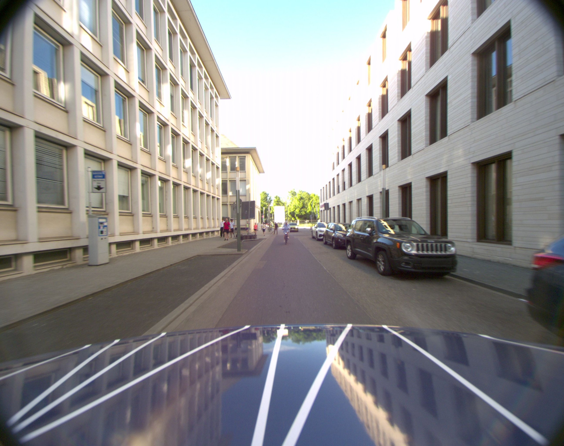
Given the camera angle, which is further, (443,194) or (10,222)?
(443,194)

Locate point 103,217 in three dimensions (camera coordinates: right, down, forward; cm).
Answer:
(-683, -30, 753)

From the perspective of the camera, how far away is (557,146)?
5.12 meters

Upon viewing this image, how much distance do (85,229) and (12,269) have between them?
2.05 metres

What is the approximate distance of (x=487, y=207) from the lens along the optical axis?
7.33 meters

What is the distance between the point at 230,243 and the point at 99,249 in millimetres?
9047

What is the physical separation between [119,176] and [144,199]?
1.92m

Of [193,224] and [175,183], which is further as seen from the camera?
[193,224]

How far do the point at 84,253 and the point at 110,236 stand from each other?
0.99m

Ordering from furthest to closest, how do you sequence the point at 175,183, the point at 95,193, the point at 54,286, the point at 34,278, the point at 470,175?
the point at 175,183, the point at 470,175, the point at 95,193, the point at 34,278, the point at 54,286

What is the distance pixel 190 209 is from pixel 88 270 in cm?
828

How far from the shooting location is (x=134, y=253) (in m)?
8.96

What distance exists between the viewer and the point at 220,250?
36.8 ft

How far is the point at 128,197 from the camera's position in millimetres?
8866

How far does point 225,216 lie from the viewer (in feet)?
91.9

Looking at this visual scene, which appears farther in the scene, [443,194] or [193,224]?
[193,224]

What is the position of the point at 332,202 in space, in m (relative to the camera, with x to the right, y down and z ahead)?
(7.30, -3.31, 29.09)

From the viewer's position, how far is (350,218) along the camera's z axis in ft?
71.7

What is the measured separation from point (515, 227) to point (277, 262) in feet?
25.7

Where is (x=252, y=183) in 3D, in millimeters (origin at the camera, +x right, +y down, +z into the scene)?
(-4546, -6117, 29292)

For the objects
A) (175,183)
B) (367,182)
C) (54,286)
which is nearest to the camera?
(54,286)

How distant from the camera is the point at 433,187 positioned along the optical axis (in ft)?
31.9

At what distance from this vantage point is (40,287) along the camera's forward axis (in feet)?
15.9
